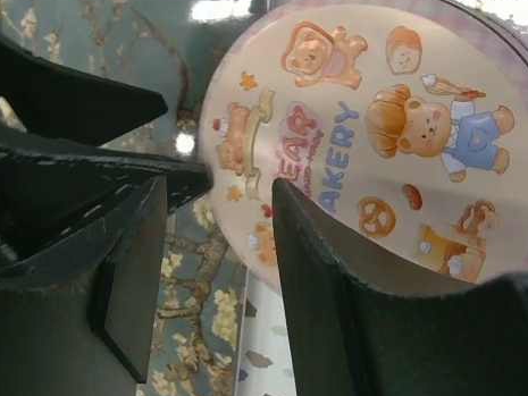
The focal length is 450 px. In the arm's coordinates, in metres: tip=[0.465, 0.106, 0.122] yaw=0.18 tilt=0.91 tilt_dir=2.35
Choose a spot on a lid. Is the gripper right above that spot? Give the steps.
Lid: at (378, 97)
Going straight down, the gripper lands at: (274, 167)
Offset right in the picture ≈ 0.039 m
Offset up in the picture ≈ 0.030 m
Picture right, in the arm's axes = (cos(yaw), sin(yaw)) = (cos(0.18), sin(0.18)) = (0.984, 0.179)
Picture up, in the arm's axes = (-sin(yaw), cos(yaw)) = (-0.179, 0.984)
Move = offset right × picture right + offset up × picture up = 0.039 × (0.984, 0.179) + 0.030 × (-0.179, 0.984) = (0.033, 0.037) m
Target = tip + move = (0.465, 0.106) + (0.033, 0.037) = (0.498, 0.143) m
Length of the move = √(0.033² + 0.037²) = 0.050 m
Lined up (within 0.02 m)? 0.050 ≥ 0.02, so no
